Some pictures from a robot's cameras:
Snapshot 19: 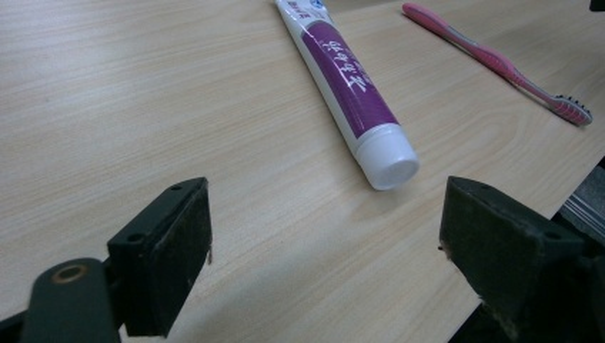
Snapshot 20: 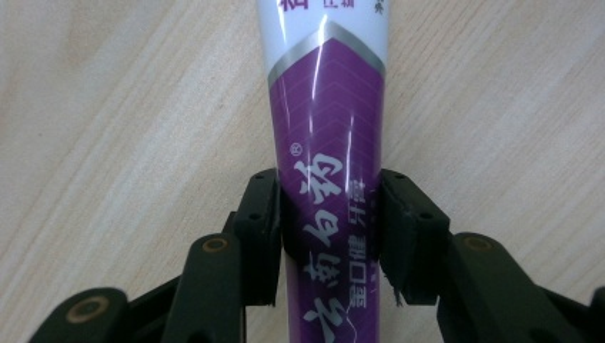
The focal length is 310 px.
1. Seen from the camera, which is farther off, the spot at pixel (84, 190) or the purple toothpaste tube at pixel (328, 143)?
The spot at pixel (84, 190), by depth.
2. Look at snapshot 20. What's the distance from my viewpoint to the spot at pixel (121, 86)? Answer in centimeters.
Close to 10.5 cm.
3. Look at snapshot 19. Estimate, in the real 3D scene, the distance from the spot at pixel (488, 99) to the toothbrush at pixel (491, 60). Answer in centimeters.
Somewhere around 4.9 cm.
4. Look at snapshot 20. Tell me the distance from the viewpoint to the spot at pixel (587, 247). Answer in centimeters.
Close to 11.6 cm.
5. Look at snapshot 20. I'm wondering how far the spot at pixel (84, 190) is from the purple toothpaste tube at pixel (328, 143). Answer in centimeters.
I get 9.6 cm.
